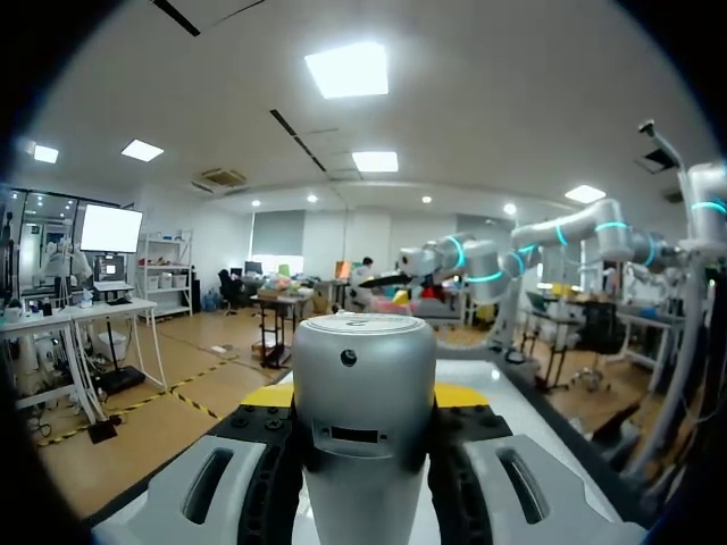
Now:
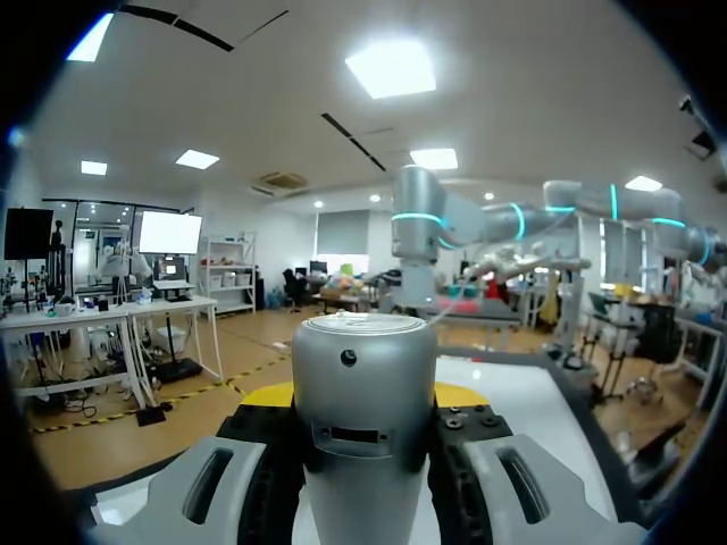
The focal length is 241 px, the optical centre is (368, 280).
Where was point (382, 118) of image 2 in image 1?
[329, 118]
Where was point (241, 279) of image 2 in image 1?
[177, 281]
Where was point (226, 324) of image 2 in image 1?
[165, 328]
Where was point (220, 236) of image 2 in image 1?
[158, 234]
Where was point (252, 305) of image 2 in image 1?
[189, 308]
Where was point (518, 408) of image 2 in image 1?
hidden
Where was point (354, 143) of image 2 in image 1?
[298, 142]
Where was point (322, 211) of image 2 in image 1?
[258, 210]
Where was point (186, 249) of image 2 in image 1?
[127, 247]
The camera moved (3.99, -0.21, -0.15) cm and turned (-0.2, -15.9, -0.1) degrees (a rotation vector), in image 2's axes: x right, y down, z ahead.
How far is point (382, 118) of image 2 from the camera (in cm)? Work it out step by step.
Same point in image 1: (329, 118)
Lens distortion: too large to triangulate
Estimated depth ≈ 216.1 cm
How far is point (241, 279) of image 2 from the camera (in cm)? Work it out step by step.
Same point in image 1: (177, 281)
Lens distortion: too large to triangulate
Estimated depth ≈ 449.1 cm
